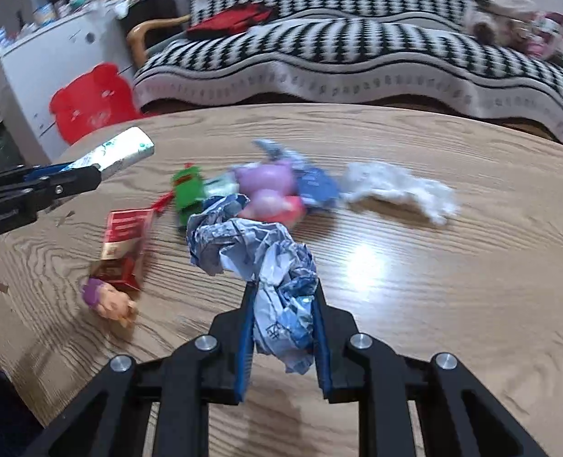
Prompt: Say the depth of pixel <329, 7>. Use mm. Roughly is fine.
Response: 894 mm

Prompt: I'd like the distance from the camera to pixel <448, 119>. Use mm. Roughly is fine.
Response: 350 mm

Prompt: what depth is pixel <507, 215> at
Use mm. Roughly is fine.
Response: 223 mm

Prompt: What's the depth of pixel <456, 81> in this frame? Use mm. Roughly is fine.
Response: 572 mm

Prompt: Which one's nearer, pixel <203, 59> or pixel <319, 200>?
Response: pixel <319, 200>

